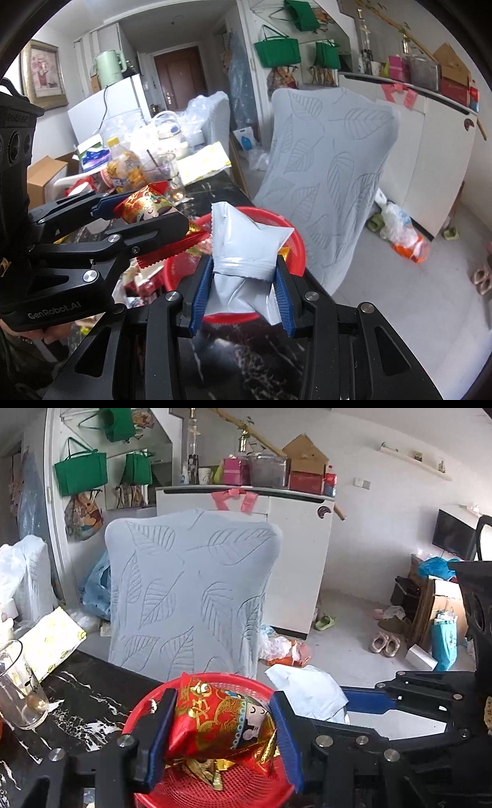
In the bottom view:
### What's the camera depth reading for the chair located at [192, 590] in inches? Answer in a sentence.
From where the picture was taken, the chair located at [192, 590] is about 21.0 in away.

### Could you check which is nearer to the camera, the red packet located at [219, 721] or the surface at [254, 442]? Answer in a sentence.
Comparing how far the red packet located at [219, 721] and the surface at [254, 442] are from the camera, the nearer is the red packet located at [219, 721].

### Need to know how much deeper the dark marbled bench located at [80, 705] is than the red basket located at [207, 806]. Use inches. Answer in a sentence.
Relative to the camera, the dark marbled bench located at [80, 705] is deeper than the red basket located at [207, 806] by 3.7 in.

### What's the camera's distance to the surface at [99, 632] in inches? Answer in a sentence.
Seen from the camera, the surface at [99, 632] lies at a depth of 60.5 in.

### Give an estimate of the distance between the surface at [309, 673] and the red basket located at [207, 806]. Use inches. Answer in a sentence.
A straight line from the surface at [309, 673] to the red basket located at [207, 806] would be 6.4 in long.

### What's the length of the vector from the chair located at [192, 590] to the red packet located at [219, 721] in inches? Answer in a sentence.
The segment joining the chair located at [192, 590] and the red packet located at [219, 721] has a length of 18.4 in.

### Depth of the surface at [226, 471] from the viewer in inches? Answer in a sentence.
The range from the camera to the surface at [226, 471] is 50.6 in.

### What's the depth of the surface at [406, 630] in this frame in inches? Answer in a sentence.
The surface at [406, 630] sits 73.4 in from the camera.

